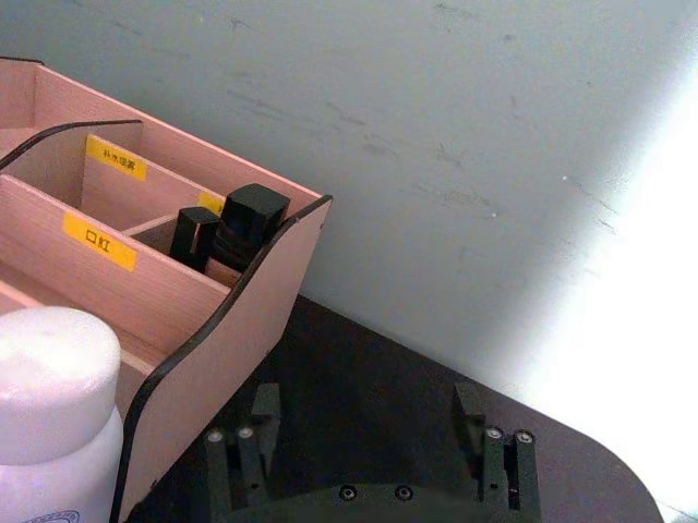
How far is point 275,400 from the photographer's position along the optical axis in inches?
5.96

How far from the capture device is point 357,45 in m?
0.363

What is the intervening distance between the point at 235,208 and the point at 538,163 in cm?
26.0

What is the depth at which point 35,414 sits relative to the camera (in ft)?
0.333

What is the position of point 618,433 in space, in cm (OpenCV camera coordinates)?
(27.0, 17.0, 42.1)

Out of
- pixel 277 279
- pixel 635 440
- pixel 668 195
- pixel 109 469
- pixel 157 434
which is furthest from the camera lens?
pixel 635 440

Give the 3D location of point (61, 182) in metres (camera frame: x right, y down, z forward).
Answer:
(-0.193, -0.054, 0.289)

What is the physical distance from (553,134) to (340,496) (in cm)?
33.8

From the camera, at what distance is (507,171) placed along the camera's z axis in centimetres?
36.7

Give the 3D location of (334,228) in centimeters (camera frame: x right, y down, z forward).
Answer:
(-1.2, -3.3, 42.7)

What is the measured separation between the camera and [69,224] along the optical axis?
0.796ft

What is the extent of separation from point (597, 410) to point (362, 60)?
0.398 meters

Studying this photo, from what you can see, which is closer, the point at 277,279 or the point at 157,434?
the point at 157,434

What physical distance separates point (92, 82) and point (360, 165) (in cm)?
30.0

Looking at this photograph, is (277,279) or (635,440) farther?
(635,440)

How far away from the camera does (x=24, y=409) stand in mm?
100

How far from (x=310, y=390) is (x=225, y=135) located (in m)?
0.260

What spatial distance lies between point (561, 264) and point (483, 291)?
72 mm

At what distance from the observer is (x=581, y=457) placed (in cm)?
38.7

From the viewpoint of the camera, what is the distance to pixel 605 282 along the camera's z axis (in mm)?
376

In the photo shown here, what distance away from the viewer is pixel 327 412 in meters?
0.321

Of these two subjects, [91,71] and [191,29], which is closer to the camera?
[191,29]

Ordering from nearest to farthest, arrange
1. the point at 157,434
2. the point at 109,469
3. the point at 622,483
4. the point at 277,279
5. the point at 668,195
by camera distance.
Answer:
the point at 109,469
the point at 157,434
the point at 277,279
the point at 668,195
the point at 622,483
